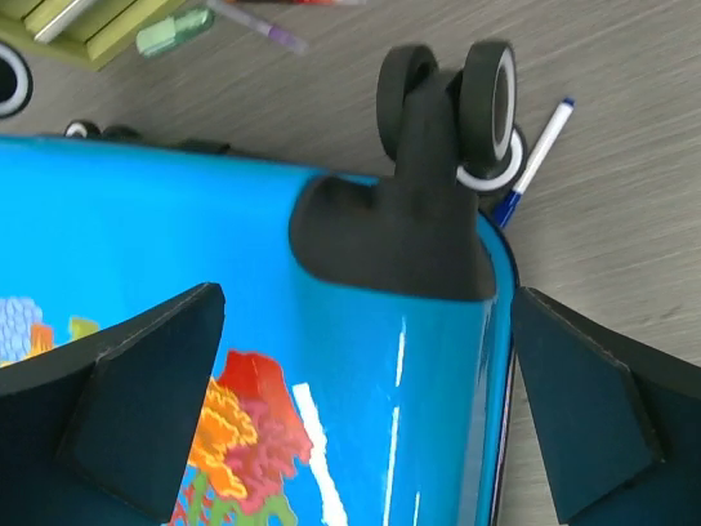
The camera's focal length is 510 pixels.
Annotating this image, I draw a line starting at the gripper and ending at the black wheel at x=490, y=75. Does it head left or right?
right
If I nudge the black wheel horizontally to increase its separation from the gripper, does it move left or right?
right
